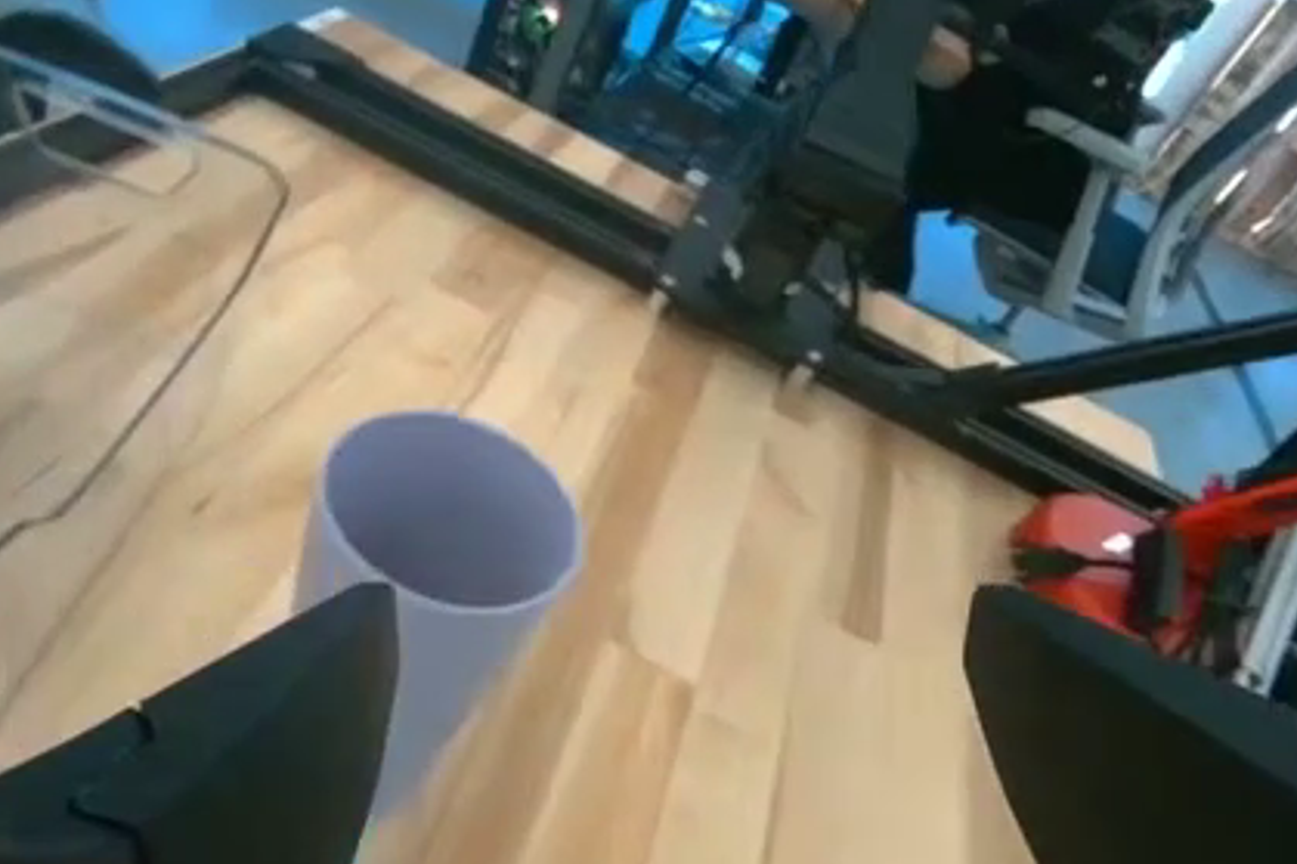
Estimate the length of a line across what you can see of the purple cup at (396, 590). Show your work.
Physical size: about 6.5 cm
Endpoints: (307, 524), (500, 669)
Size in pixels = sqrt((500 - 307)^2 + (669 - 524)^2) = 241 px
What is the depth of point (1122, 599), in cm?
56.6
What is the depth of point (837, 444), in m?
0.63
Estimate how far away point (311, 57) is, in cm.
69.1
